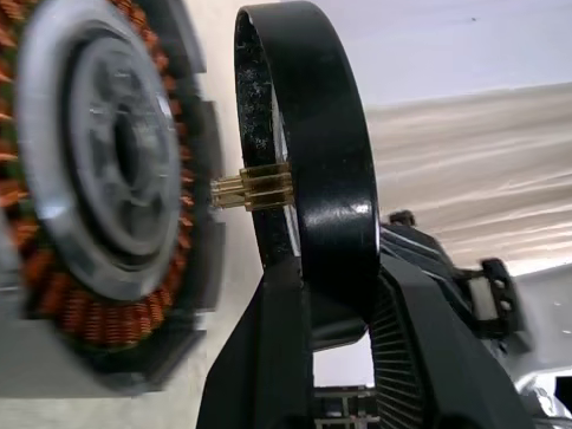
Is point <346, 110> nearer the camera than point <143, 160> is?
Yes.
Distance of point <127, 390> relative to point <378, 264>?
Approx. 5.8cm.
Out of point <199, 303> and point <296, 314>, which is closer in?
Point <296, 314>.
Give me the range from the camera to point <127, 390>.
Approx. 9.6cm.
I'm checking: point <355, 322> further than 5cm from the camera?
Yes.
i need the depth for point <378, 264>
Approx. 8.4cm.
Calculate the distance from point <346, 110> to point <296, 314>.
Approx. 3.6cm.
